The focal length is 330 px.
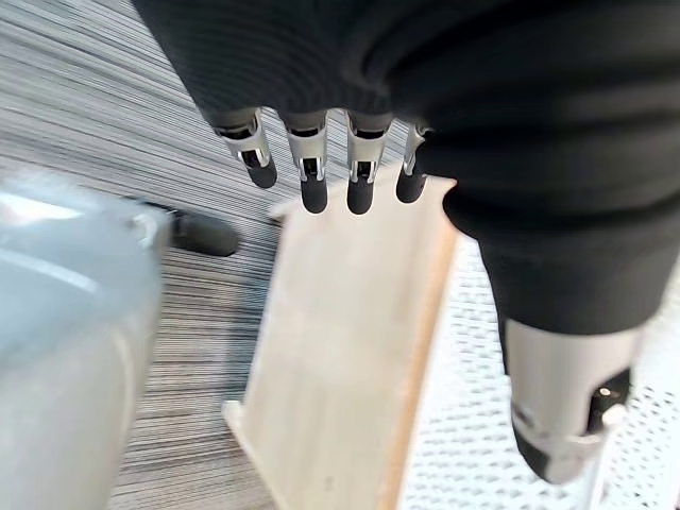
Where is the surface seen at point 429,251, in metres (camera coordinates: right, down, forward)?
(0.070, -0.019, 0.280)

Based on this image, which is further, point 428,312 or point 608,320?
point 428,312

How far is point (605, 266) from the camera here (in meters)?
0.050

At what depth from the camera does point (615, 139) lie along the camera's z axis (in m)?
0.042

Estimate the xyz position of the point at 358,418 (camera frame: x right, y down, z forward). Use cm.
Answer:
(1.1, 13.6, 31.4)

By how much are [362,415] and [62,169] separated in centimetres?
49.0

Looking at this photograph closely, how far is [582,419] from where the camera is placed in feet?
0.213

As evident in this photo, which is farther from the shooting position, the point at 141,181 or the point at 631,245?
the point at 141,181

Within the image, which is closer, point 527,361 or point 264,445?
point 527,361

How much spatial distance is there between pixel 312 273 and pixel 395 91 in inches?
15.93

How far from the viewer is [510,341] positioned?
0.069 metres

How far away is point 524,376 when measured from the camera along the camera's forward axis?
0.069m

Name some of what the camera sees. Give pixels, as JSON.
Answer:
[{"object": "wooden stand", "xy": [351, 339]}]

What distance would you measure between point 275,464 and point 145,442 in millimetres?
220

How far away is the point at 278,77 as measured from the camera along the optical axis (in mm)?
73

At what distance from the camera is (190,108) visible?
1.655ft

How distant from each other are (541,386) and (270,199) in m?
0.540

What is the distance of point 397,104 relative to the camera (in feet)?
0.200
